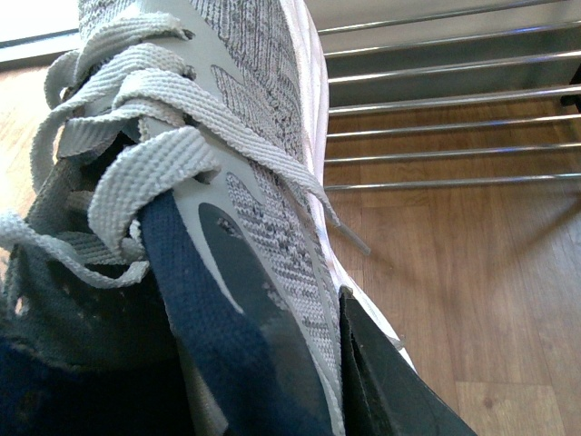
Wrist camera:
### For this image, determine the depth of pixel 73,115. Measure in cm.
7.6

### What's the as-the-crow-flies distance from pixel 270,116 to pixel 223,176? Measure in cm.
3.7

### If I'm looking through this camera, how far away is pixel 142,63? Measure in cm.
7.3

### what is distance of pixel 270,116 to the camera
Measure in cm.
10.0

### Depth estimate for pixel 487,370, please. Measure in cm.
46.6

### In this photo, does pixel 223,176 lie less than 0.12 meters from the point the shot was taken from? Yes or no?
yes

